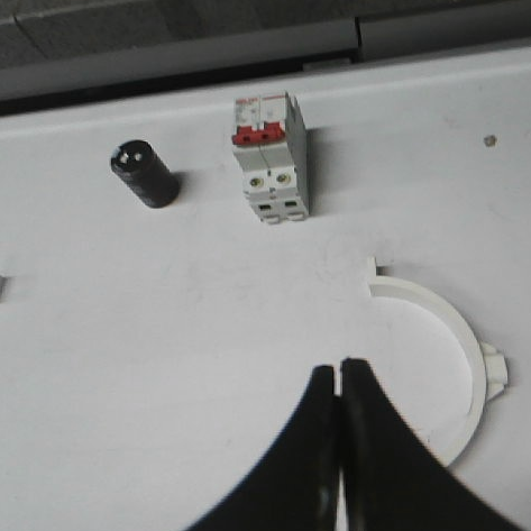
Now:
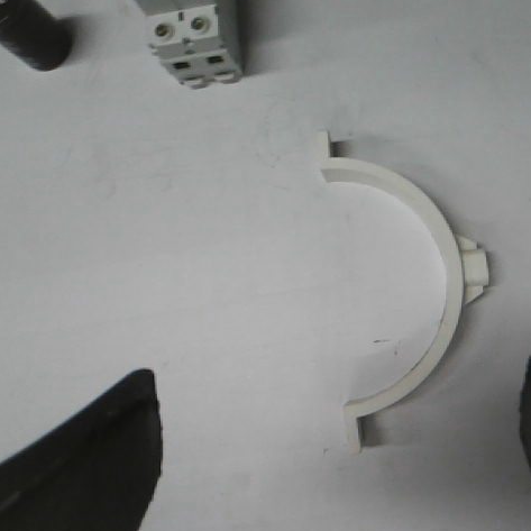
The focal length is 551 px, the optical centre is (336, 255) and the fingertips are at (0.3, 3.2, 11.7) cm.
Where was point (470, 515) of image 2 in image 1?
out of view
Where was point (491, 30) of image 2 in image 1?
[503, 188]
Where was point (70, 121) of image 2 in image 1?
[172, 245]
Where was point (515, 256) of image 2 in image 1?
[530, 362]
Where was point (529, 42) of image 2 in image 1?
out of view
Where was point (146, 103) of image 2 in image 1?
[233, 234]
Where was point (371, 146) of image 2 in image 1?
[409, 270]
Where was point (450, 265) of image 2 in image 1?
[475, 368]
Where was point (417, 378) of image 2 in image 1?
[445, 461]
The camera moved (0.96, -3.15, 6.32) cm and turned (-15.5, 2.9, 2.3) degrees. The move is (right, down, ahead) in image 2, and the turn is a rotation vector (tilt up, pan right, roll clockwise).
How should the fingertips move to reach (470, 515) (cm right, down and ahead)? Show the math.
Match in image 1: out of view, so can't triangulate
Depth by eye ≈ 25.1 cm
Right of the camera = (x - centre x) · depth / focal length = (470 - 336) · 25.1 / 551 = 6.1 cm
Down from the camera = (y - centre y) · depth / focal length = (515 - 255) · 25.1 / 551 = 11.8 cm
Offset = (right, down, depth) - fingertips = (6.1, 11.8, 25.1) - (0.3, 3.2, 11.7) = (5.8, 8.6, 13.4) cm
Between the fingers? no
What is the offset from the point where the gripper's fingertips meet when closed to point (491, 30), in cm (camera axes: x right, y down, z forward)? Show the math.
Match in image 1: (503, 188)
Lens distortion: small, but the point shifts too little to triangulate reliably
Depth by eye ≈ 29.0 cm
Right of the camera ≈ 8.1 cm
Down from the camera ≈ -11.7 cm
Offset = (right, down, depth) - fingertips = (8.1, -11.7, 29.0) - (0.3, 3.2, 11.7) = (7.8, -14.9, 17.3) cm
Between the fingers? no
